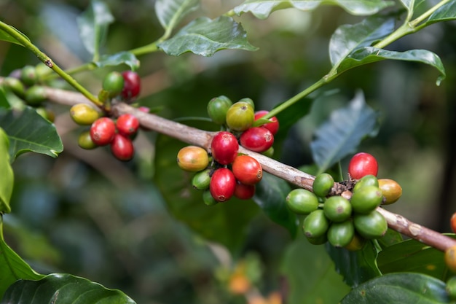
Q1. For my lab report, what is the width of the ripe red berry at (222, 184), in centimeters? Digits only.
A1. 1.2

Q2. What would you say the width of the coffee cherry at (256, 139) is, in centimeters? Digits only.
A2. 1.2

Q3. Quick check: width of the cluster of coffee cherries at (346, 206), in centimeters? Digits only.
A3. 4.5

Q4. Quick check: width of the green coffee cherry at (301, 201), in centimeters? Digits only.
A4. 1.1

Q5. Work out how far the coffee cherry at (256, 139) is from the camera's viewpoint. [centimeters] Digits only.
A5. 31.9

